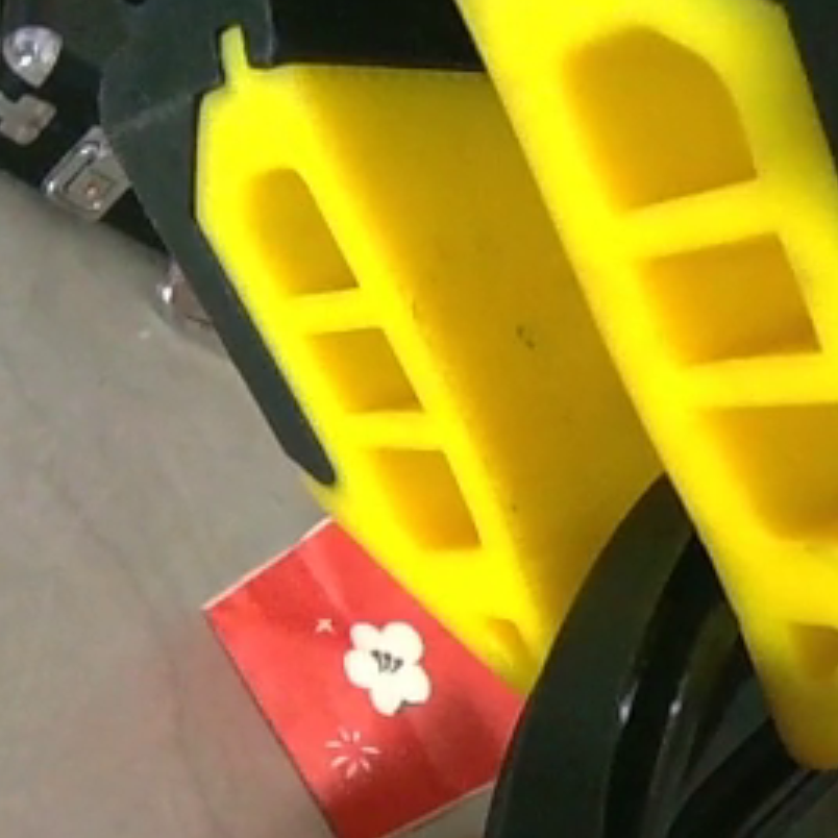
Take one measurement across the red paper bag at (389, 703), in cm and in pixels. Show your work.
Physical span: about 10.7 cm
Edge pixels: (295, 547), (450, 805)
Span in pixels = sqrt((450 - 295)^2 + (805 - 547)^2) = 301 px
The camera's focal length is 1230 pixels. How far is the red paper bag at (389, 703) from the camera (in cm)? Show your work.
Depth = focal length * physical span / span in pixels = 1230 * 10.7 / 301 = 43.7 cm
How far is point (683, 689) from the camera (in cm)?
8.6
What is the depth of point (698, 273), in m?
0.072
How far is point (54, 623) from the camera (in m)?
0.412
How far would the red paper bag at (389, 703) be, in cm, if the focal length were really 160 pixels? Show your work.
Depth = focal length * physical span / span in pixels = 160 * 10.7 / 301 = 5.7 cm
